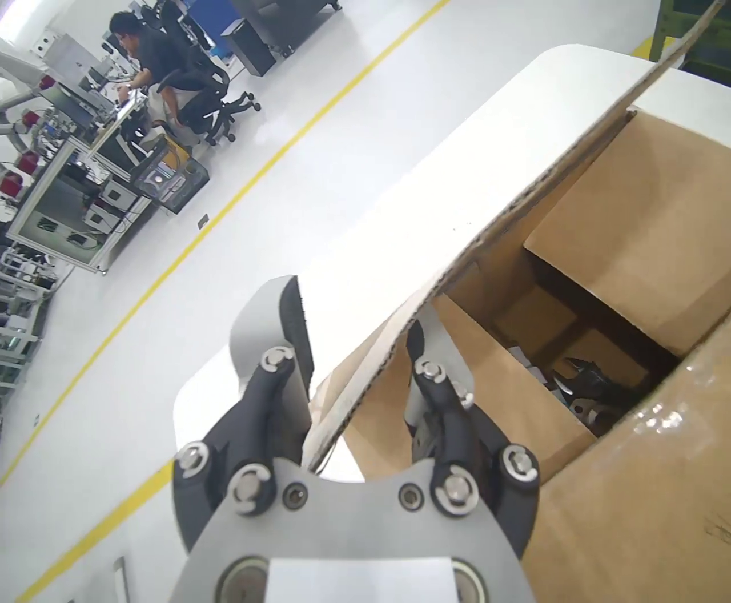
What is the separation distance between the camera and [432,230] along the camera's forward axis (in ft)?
1.336

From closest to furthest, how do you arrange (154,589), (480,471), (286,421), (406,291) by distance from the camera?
1. (480,471)
2. (286,421)
3. (406,291)
4. (154,589)

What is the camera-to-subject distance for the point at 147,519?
126.5cm

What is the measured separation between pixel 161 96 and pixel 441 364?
323.7cm

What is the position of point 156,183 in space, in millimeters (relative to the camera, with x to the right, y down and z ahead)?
(-1687, -1032, 2224)

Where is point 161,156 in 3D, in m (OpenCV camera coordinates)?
(-1.599, -1.220, 2.153)

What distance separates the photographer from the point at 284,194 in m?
1.743

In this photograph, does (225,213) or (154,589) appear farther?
(225,213)

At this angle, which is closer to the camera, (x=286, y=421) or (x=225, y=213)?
(x=286, y=421)

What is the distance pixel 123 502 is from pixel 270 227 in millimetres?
1785

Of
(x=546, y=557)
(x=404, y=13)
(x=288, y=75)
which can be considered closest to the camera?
(x=546, y=557)

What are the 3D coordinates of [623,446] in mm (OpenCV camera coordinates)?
(124, 65, 116)

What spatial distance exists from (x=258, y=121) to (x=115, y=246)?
7.048 feet

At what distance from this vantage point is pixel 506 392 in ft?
0.497

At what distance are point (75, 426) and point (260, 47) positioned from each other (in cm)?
385.3

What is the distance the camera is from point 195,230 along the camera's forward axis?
2143 millimetres

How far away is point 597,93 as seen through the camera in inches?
14.05

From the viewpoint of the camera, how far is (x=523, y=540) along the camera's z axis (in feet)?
0.194

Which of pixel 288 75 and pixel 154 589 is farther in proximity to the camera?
pixel 288 75

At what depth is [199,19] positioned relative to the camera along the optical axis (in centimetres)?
283.6

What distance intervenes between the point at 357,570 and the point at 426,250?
1.275 feet

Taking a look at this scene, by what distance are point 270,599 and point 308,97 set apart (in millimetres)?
2692

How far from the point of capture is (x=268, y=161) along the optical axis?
6.578 feet
